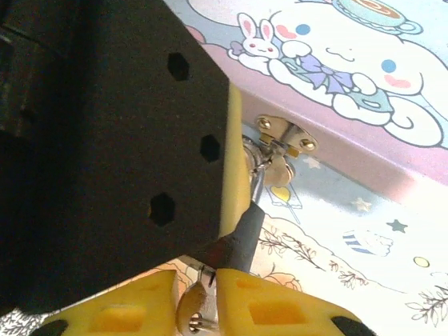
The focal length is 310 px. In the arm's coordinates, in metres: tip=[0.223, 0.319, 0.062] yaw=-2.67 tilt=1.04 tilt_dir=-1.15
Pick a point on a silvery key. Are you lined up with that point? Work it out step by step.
Silvery key: pixel (194, 315)
Where the gripper would land if lowered straight down: (198, 286)
Error right in the picture ~ -0.001 m
Error up in the picture ~ -0.008 m
Picture right, in the arm's axes = (cos(yaw), sin(yaw)) = (cos(-2.67), sin(-2.67)) = (-0.891, -0.454)
Picture up, in the arm's axes = (-sin(yaw), cos(yaw)) = (0.454, -0.891)
Move = error right * picture right + error up * picture up = -0.001 * (-0.891, -0.454) + (-0.008) * (0.454, -0.891) = (-0.003, 0.008) m
Target = tip + move = (0.223, 0.319) + (-0.003, 0.008) = (0.220, 0.327) m
Length of the move = sqrt((-0.003)**2 + 0.008**2) = 0.009 m
Lined up (within 0.02 m)? 0.009 < 0.02, so yes
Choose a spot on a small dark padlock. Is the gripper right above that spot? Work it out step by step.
Small dark padlock: pixel (246, 227)
Where the gripper would land if lowered straight down: (198, 286)
Error right in the picture ~ 0.016 m
Error up in the picture ~ 0.016 m
Picture right, in the arm's axes = (cos(yaw), sin(yaw)) = (cos(-2.67), sin(-2.67)) = (-0.891, -0.454)
Picture up, in the arm's axes = (-sin(yaw), cos(yaw)) = (0.454, -0.891)
Move = error right * picture right + error up * picture up = 0.016 * (-0.891, -0.454) + 0.016 * (0.454, -0.891) = (-0.007, -0.022) m
Target = tip + move = (0.223, 0.319) + (-0.007, -0.022) = (0.216, 0.297) m
Length of the move = sqrt((-0.007)**2 + (-0.022)**2) = 0.023 m
Lined up (within 0.02 m)? 0.023 >= 0.02, so no
